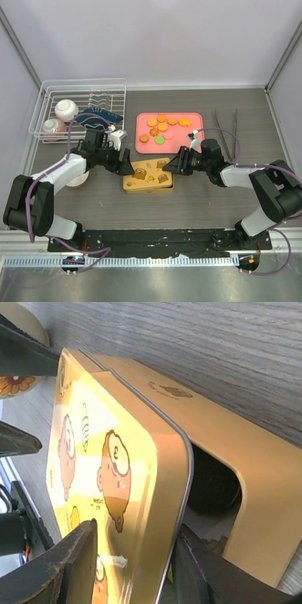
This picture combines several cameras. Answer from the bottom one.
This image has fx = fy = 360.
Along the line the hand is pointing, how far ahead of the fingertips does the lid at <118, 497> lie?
About 7 millimetres.
